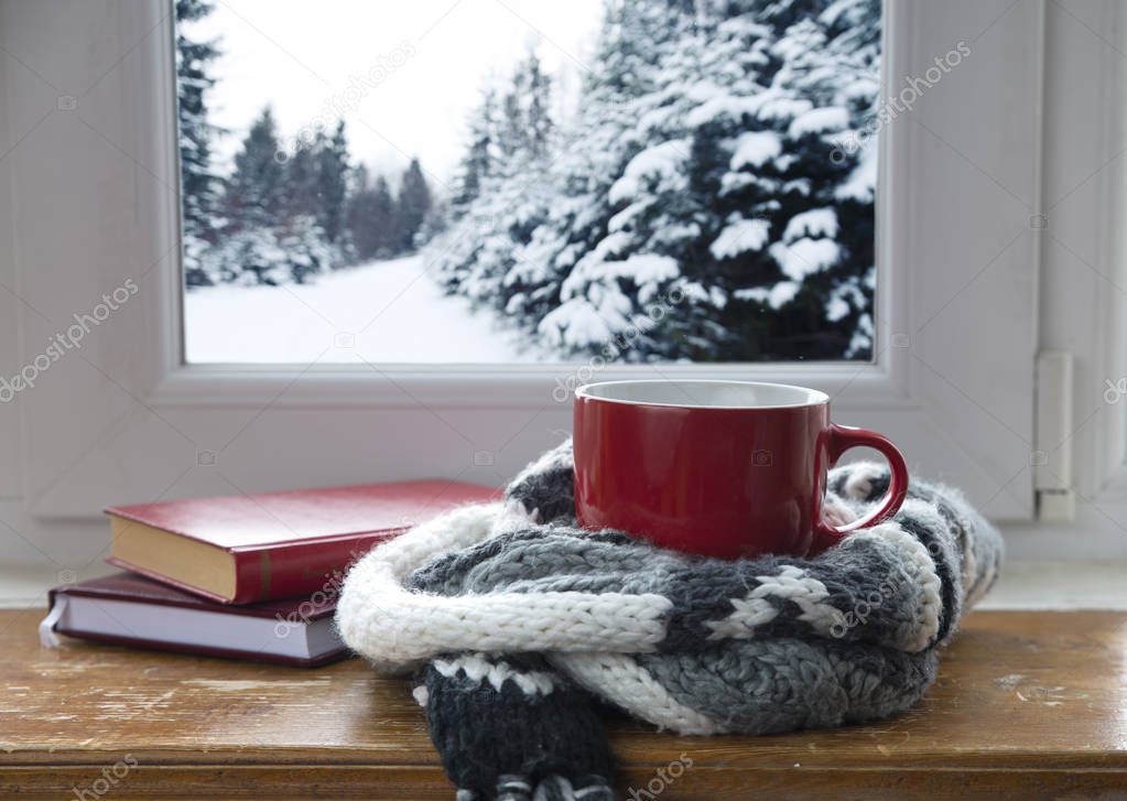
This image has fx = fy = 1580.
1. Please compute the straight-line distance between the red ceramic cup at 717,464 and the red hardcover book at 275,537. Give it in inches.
8.8 in
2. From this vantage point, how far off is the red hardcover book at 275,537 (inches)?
29.5 in
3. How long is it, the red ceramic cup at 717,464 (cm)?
14.1 cm
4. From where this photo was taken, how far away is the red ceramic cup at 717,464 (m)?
0.660 m
